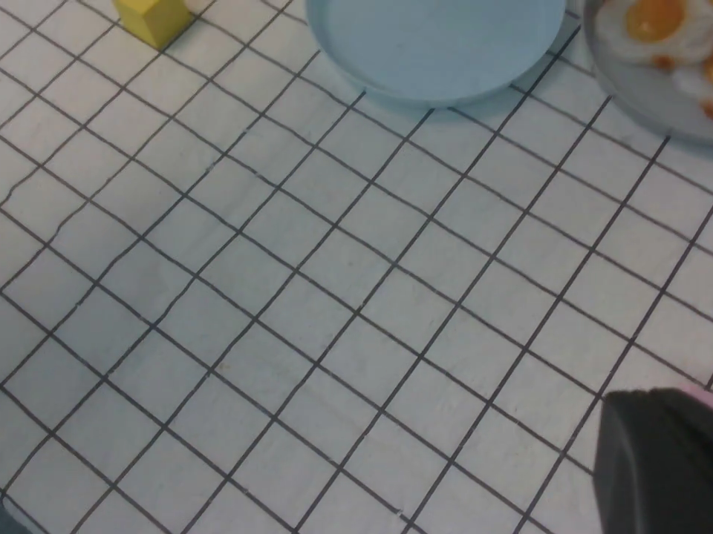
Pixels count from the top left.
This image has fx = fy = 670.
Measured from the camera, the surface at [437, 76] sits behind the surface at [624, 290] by 2.8 inches.
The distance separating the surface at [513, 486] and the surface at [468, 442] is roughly 1.3 inches.
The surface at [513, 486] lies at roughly 14.5 inches from the camera.
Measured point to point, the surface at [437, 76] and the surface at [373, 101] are 2.0 inches apart.
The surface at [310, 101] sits 19.1 inches from the camera.
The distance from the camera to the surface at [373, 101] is 19.0 inches.
